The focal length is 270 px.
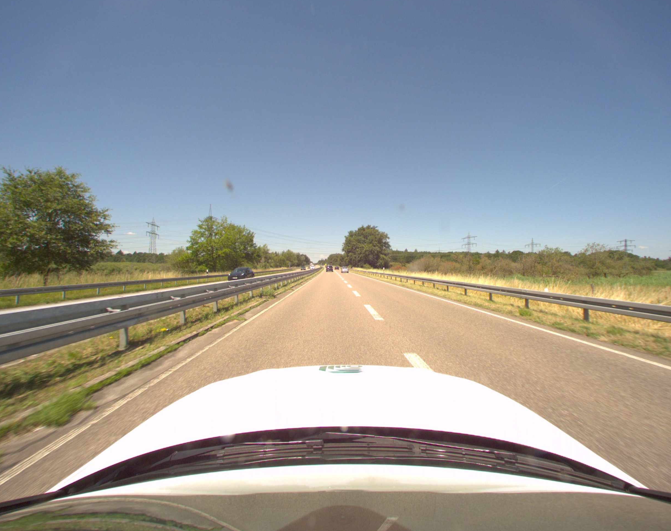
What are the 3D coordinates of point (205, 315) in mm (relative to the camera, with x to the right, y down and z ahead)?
(-3915, 1472, 8067)

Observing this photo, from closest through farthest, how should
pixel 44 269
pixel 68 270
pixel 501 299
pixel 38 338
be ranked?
pixel 38 338 < pixel 501 299 < pixel 44 269 < pixel 68 270

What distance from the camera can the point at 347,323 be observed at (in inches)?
280

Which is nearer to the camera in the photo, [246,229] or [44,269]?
[44,269]

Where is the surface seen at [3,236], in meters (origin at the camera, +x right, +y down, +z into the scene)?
(-23.86, -2.08, 19.31)

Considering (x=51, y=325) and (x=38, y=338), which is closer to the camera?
(x=38, y=338)

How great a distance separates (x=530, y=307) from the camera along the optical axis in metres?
8.56

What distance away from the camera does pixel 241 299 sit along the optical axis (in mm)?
11944

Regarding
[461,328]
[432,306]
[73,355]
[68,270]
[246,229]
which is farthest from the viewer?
[246,229]

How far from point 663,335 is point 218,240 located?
56722mm

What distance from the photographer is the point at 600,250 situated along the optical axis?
45498mm

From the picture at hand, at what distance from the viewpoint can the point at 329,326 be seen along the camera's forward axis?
22.1 ft

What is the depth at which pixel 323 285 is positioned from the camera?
21.9 metres

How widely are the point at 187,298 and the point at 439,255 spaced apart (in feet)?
176

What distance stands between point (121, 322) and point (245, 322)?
3116mm

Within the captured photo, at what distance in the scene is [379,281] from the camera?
27036mm

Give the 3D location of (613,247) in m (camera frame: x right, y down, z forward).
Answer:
(46.63, -2.96, 44.35)

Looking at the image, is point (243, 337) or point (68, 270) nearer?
point (243, 337)

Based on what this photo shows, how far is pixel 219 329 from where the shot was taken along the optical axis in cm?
673

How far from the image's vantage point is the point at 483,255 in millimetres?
59277

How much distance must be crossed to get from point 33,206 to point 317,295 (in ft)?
77.5

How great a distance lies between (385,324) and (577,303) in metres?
4.87

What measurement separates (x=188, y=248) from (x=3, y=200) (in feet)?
116
